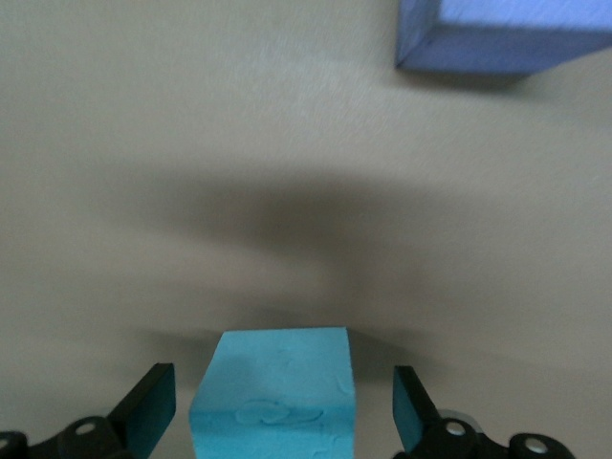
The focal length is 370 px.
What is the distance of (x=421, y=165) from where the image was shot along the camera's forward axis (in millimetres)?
163

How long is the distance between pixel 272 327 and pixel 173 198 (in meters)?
0.08

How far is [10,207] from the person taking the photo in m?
0.17

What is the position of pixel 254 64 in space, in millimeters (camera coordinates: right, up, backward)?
(-23, 71, -155)

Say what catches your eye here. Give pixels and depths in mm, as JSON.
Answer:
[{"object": "purple cube", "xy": [506, 37], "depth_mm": 102}, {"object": "block", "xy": [277, 392], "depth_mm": 139}]

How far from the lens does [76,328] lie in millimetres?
187

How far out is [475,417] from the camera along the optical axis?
0.637 feet

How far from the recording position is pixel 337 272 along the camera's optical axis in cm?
17.6

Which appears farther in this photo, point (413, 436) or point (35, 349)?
point (35, 349)

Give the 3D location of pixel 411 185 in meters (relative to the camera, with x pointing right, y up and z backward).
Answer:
(0.046, 0.021, -0.165)

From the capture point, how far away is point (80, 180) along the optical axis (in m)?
0.17

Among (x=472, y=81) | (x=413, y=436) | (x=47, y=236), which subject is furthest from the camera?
(x=47, y=236)

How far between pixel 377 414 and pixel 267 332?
75mm

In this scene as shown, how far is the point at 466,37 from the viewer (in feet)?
0.35

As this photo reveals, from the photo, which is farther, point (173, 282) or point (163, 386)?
point (173, 282)

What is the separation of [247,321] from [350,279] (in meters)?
0.06

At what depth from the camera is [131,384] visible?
7.68 inches

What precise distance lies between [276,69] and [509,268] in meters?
0.14
